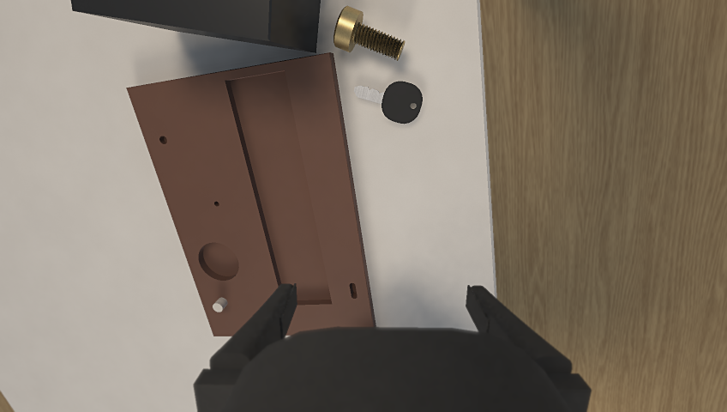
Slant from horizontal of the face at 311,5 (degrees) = 90 degrees
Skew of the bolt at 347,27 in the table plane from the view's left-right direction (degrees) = 21 degrees
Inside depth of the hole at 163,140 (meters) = 0.004 metres
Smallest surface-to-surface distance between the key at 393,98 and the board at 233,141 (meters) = 0.010 metres
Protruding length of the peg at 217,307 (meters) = 0.008 metres
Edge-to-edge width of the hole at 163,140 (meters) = 0.006 metres
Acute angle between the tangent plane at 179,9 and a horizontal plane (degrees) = 0 degrees
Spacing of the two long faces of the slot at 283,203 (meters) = 0.042 metres
